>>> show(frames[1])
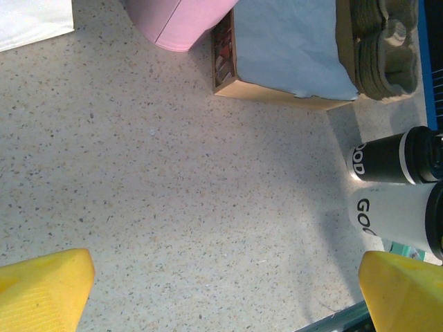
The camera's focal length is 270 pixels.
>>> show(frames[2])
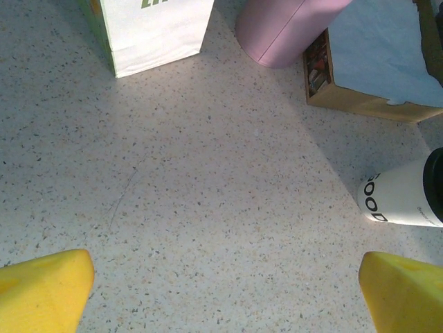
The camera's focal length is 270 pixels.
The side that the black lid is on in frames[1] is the right.
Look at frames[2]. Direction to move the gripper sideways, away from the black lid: left.
